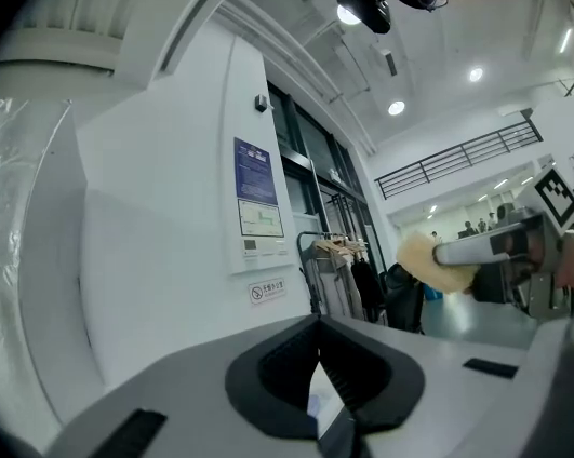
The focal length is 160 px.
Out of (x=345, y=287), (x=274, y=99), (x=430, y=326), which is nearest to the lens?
(x=345, y=287)

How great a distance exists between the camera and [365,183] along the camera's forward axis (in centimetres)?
377.0

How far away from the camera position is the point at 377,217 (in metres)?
3.595

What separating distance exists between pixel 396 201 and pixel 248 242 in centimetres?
464.9

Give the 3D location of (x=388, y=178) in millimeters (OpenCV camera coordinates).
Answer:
(2935, -1536, 4137)

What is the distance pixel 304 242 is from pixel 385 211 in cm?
406.4

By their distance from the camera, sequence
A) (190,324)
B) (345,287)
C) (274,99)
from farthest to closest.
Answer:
(274,99)
(345,287)
(190,324)

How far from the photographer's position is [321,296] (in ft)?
3.452

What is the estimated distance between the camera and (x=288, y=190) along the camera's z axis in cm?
186.9

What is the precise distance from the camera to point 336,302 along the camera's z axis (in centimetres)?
109.5

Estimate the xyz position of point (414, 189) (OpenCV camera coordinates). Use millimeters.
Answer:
(3485, -1163, 3654)

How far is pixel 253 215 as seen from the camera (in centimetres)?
88.8

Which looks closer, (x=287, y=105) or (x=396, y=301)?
(x=396, y=301)

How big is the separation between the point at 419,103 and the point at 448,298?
4.998 metres

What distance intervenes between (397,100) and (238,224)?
510.8cm

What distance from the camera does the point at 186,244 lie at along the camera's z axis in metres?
0.639

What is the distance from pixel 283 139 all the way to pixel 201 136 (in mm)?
1628

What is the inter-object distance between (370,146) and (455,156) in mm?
2490

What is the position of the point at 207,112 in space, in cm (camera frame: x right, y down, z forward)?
(-51.9, -72.6, 88.4)

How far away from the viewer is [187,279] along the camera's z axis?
0.598 metres

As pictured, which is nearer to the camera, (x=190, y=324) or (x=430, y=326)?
(x=190, y=324)

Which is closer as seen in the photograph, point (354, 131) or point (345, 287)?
point (345, 287)

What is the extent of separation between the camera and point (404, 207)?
150.46 inches
